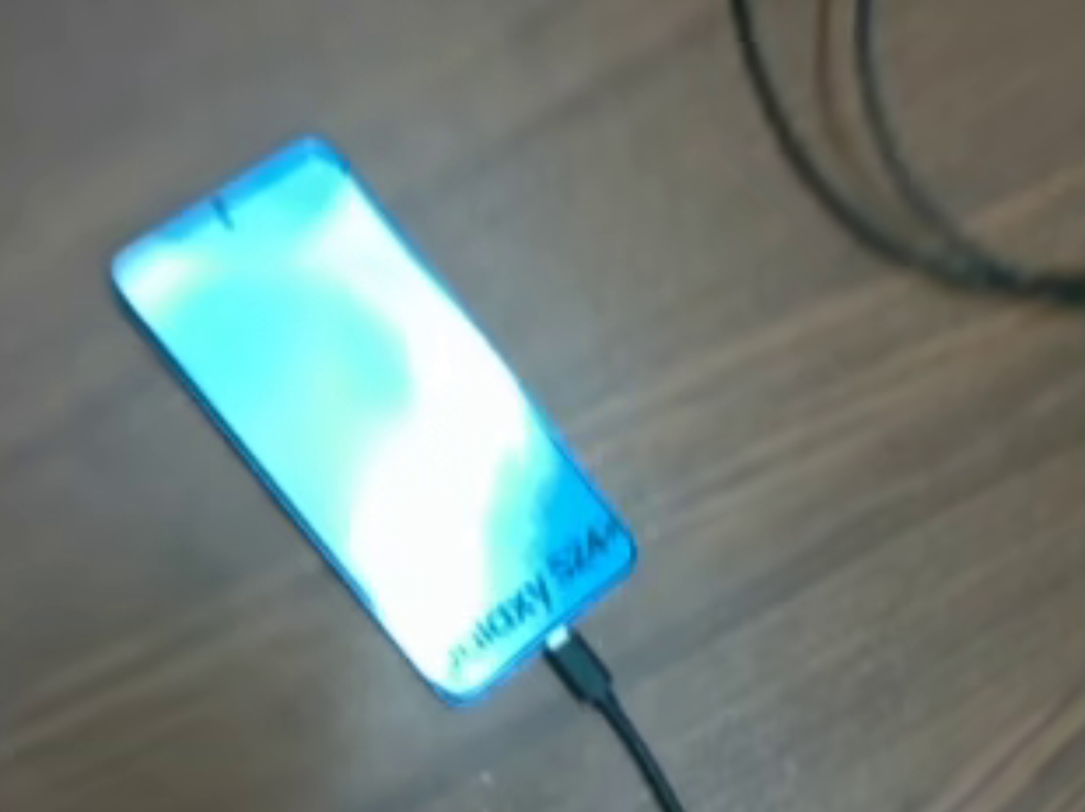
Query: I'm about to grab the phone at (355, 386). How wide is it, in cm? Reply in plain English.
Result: The width of the phone at (355, 386) is 8 centimeters.
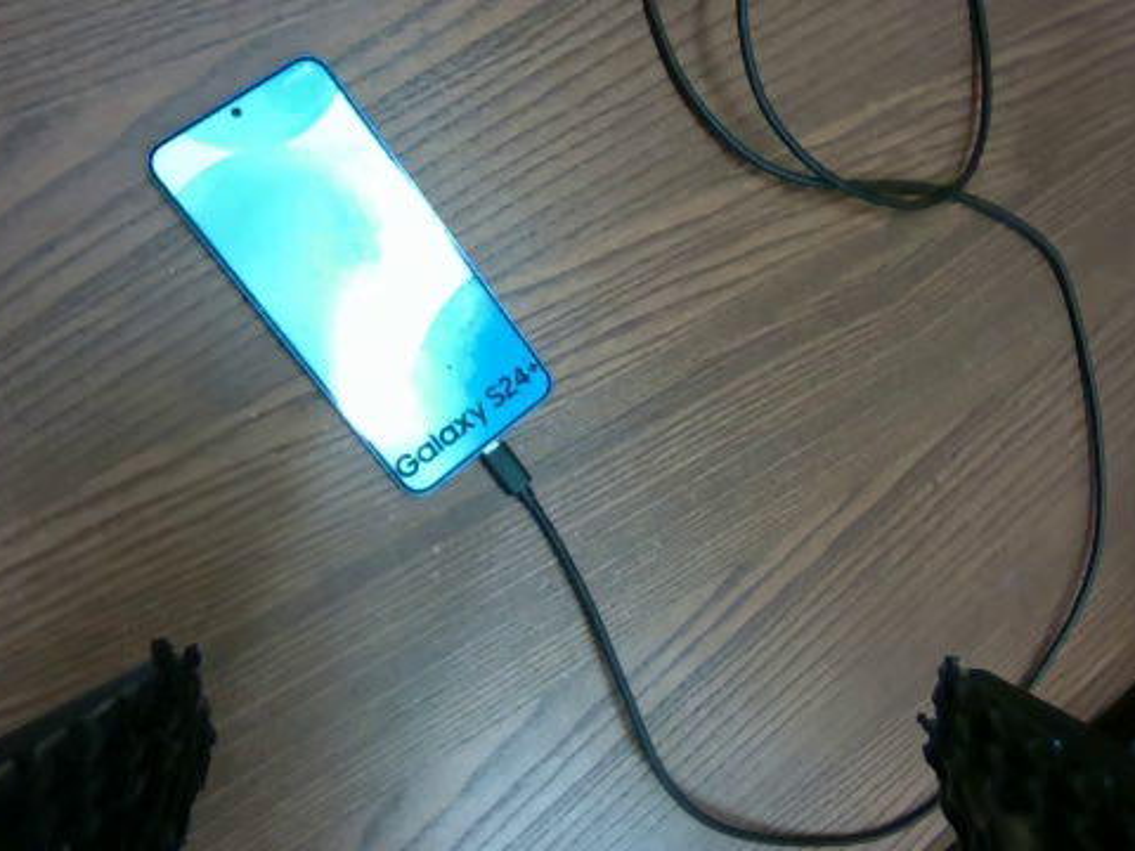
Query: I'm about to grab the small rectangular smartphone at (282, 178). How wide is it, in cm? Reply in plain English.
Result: The width of the small rectangular smartphone at (282, 178) is 7 centimeters.
